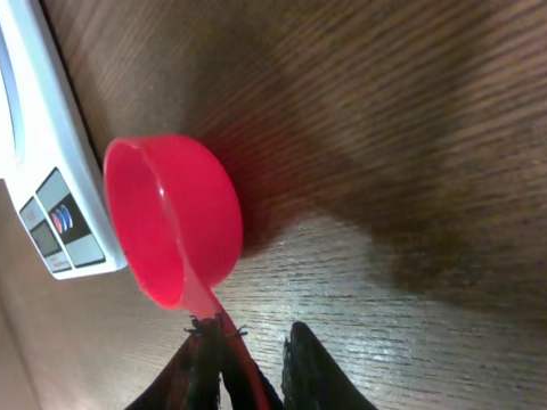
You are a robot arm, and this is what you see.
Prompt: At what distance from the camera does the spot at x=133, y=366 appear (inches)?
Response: Close to 10.3 in.

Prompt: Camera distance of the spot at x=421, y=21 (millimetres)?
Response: 74 mm.

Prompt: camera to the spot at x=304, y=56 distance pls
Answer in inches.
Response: It's 3.7 in away.

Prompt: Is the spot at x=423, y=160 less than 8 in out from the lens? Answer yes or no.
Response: Yes

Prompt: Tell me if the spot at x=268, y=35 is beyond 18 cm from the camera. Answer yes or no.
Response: No

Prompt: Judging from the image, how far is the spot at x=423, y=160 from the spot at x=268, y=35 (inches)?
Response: Around 2.1 in, point to point.

